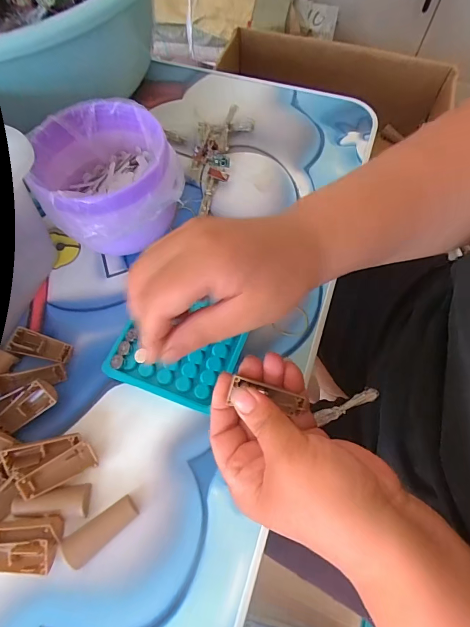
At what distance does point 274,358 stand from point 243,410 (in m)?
0.040

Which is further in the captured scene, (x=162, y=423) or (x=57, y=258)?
(x=57, y=258)

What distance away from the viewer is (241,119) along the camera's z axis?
15.70 inches

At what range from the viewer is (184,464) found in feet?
0.866

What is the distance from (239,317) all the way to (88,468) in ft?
0.541

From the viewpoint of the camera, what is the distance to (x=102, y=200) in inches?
9.99

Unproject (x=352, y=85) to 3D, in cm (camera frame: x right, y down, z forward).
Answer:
(21.8, -42.1, 67.0)

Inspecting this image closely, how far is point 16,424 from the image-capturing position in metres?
0.268

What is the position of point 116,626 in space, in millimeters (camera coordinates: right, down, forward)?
(-74, 195, 227)

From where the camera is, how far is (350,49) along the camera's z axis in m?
0.630

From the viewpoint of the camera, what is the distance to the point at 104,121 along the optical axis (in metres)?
0.309

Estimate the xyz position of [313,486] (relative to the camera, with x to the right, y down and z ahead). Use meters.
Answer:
(0.038, 0.084, 0.176)

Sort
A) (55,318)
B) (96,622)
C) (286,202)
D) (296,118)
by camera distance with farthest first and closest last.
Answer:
(296,118) → (286,202) → (55,318) → (96,622)

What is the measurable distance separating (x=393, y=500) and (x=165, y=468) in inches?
6.05

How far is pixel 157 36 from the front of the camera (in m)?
0.860

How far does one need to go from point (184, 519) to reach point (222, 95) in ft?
1.441

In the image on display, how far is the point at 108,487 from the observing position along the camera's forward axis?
0.257 meters

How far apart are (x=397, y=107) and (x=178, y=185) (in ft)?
1.963

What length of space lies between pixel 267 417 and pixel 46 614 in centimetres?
18.9

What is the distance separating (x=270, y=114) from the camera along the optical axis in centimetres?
41.1

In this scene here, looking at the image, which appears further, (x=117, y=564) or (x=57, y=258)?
(x=57, y=258)

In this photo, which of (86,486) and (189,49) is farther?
(189,49)

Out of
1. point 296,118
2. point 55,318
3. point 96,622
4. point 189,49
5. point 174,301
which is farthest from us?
point 189,49
